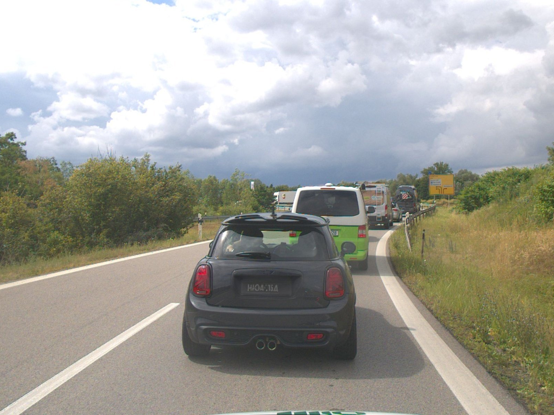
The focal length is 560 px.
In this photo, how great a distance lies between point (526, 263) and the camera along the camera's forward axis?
13781 millimetres

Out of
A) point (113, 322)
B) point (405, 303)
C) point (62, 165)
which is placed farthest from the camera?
point (62, 165)

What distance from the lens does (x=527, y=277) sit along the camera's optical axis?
12.2 meters

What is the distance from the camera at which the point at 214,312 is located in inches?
208

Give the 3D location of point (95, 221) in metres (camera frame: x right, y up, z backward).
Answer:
(-8.95, -0.66, -27.78)

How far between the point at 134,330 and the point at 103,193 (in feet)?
71.7

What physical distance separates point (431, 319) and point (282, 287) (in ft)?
10.3

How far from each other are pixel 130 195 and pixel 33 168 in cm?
4074

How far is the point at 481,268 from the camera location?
557 inches

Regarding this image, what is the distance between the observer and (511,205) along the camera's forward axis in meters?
32.2

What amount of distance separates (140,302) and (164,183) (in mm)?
21131

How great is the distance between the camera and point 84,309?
322 inches

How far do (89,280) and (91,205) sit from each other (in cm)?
1674

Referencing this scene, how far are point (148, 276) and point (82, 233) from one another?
1702 cm

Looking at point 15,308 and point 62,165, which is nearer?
point 15,308

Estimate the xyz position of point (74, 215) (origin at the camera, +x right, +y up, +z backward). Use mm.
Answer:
(-9388, -367, -26224)

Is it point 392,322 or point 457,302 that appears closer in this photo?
point 392,322

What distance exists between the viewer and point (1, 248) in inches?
830

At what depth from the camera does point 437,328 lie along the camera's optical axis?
7.11 metres

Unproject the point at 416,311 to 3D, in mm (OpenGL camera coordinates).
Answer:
(2039, -1443, -8134)

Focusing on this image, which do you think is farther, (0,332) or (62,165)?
(62,165)

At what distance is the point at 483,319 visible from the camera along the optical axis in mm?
7587

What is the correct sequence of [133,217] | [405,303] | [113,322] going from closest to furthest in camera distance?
[113,322], [405,303], [133,217]
